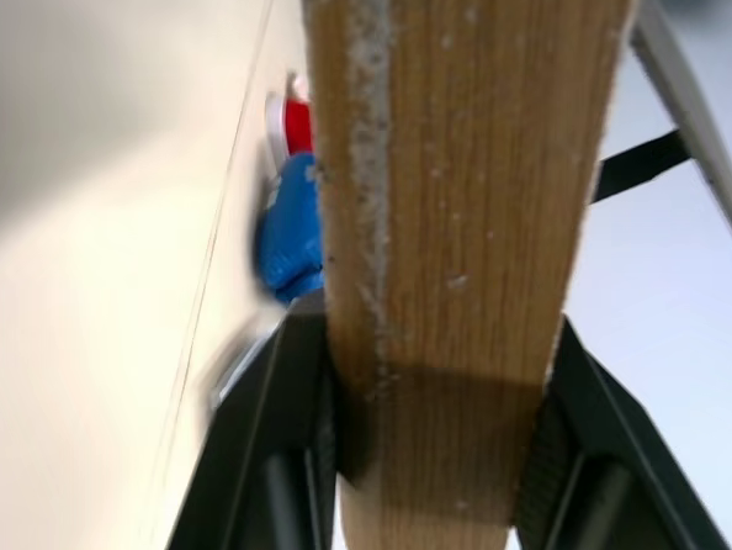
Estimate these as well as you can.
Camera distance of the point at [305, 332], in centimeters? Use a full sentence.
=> The camera depth at the point at [305, 332] is 7.2 cm.
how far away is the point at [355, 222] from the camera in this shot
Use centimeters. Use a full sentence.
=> The estimated depth of the point at [355, 222] from the camera is 5.7 cm.
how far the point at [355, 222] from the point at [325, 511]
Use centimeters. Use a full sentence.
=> The direct distance between the point at [355, 222] and the point at [325, 511] works out to 4.0 cm.
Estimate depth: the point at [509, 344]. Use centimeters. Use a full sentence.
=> Looking through the camera, the point at [509, 344] is about 6.0 cm away.
